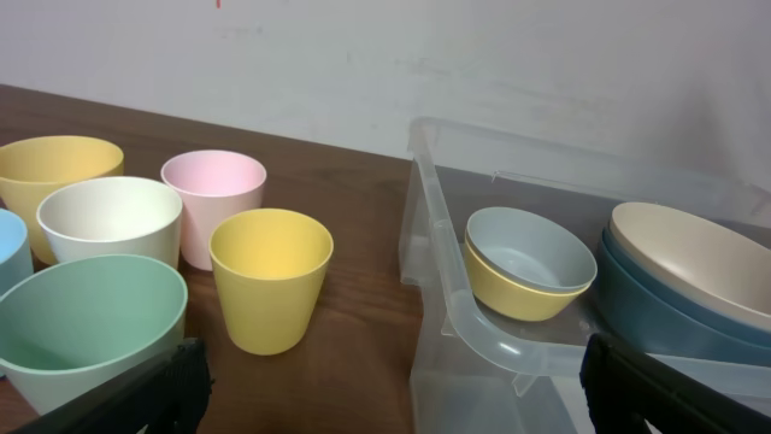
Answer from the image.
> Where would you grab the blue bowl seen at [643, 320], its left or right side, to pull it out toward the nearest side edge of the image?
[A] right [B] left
[A] right
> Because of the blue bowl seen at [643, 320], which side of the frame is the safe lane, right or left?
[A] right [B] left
[B] left
